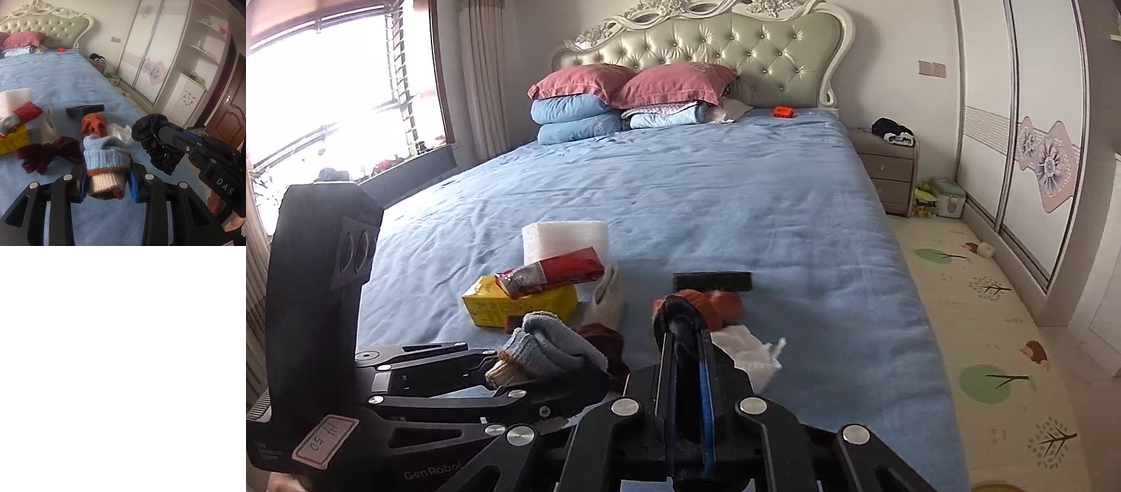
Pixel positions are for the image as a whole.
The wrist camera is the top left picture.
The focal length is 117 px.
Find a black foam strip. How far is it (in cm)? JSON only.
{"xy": [84, 109], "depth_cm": 22.1}
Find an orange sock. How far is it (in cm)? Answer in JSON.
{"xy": [94, 123], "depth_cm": 18.2}
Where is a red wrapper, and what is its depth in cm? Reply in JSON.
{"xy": [18, 118], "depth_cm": 14.1}
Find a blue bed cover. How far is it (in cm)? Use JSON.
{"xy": [51, 79], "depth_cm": 42.9}
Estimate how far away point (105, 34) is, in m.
1.597
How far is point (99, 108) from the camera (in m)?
0.249
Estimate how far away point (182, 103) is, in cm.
129.8
